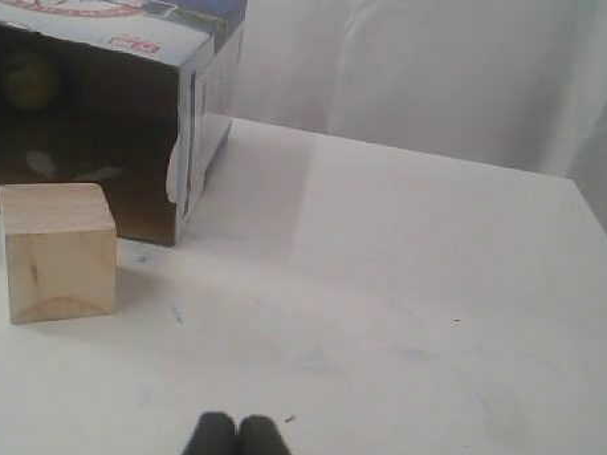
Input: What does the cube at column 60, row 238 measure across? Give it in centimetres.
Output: I'd say 5.9 centimetres.
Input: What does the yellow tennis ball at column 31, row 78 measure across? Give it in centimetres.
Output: I'd say 5.6 centimetres.
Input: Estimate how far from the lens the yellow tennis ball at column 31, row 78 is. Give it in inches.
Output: That's 24.0 inches.
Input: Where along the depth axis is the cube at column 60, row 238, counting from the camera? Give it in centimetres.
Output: 36.1 centimetres.
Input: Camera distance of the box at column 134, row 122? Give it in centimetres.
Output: Approximately 64.5 centimetres.
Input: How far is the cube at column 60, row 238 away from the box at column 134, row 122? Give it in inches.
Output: About 12.4 inches, straight-line.
